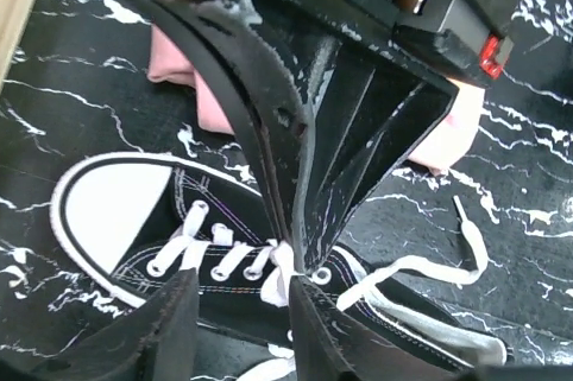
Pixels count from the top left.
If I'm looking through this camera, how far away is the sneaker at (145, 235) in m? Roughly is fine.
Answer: 0.24
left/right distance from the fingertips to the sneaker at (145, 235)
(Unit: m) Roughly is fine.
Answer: left 0.05
